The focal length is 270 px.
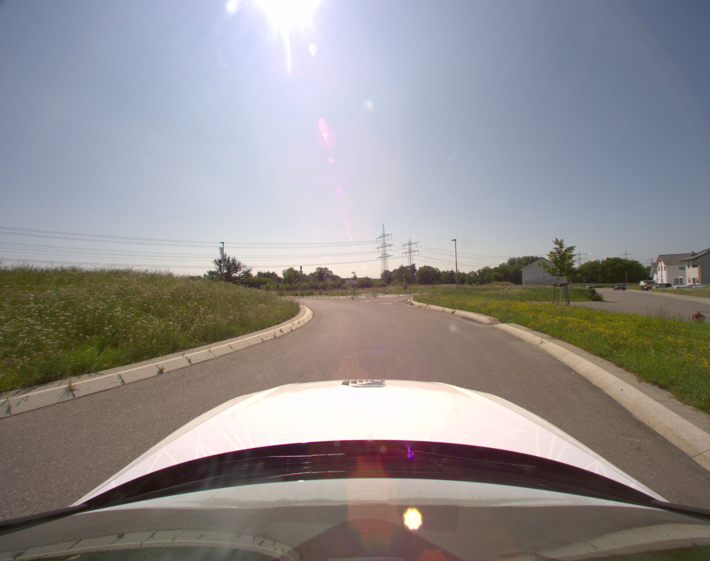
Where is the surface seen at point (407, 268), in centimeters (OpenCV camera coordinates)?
(894, -190, 4982)

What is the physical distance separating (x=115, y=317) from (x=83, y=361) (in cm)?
236

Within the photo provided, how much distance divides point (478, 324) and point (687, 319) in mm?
4833

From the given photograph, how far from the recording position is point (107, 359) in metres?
4.36

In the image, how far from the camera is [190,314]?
733cm

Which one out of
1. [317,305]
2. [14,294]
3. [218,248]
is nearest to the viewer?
[14,294]

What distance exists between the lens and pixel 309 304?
18.7 meters

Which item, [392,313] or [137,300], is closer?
[137,300]

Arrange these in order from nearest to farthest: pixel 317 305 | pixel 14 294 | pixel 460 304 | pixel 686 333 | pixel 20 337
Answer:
pixel 20 337 < pixel 686 333 < pixel 14 294 < pixel 460 304 < pixel 317 305

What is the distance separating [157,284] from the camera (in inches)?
437

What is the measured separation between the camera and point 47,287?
8.00 m

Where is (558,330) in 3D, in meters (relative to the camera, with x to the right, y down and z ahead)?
(4.87, 1.25, 6.50)

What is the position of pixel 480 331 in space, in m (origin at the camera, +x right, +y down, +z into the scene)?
(3.59, 1.54, 7.95)

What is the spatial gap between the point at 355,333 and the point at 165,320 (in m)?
4.83

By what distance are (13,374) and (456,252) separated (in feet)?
107

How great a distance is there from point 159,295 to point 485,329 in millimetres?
9768

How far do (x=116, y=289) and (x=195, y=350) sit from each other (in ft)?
18.1

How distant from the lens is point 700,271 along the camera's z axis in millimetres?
46382

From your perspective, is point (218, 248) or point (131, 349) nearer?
point (131, 349)

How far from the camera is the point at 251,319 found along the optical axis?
854 centimetres

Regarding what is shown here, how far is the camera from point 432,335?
738 centimetres

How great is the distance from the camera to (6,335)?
4.47 meters
